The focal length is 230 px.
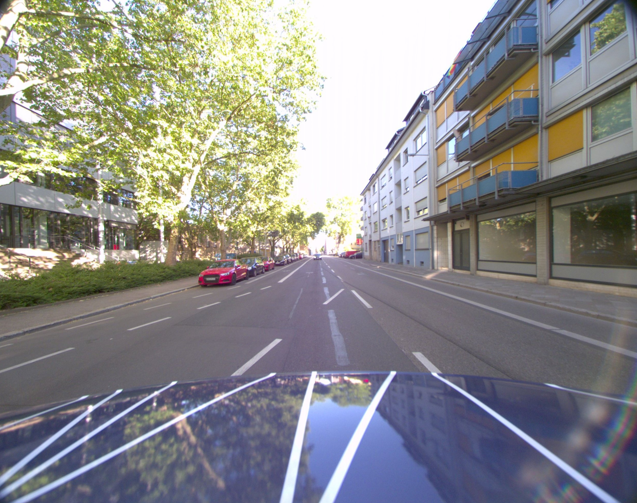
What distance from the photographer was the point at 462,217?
46.2ft

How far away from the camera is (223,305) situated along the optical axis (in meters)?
8.04

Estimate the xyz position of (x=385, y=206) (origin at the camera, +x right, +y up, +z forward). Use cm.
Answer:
(873, 584, 3058)

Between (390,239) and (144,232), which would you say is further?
(144,232)

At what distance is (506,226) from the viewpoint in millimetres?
12941

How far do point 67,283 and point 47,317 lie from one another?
8.51ft

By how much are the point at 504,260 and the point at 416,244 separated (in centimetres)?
810

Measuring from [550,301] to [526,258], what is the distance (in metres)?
7.32

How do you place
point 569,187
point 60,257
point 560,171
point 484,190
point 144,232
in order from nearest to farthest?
point 569,187 → point 560,171 → point 484,190 → point 60,257 → point 144,232

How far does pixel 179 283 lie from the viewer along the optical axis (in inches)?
547

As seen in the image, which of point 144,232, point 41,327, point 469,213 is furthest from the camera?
point 144,232

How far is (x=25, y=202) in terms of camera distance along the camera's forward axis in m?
16.9

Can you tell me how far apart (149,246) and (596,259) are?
48.0 metres

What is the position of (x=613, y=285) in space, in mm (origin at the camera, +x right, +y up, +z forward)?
(8811, -1034, 7114)

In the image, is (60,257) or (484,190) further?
(60,257)

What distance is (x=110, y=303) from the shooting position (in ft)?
27.7

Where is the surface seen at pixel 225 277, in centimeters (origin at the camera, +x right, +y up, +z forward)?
(-480, -135, 1194)

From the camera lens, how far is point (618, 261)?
12981 mm

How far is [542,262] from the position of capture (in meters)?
9.17

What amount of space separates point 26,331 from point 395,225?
2651cm

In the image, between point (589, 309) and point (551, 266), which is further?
point (551, 266)

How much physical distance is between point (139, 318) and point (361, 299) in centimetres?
697

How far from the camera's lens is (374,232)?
118ft
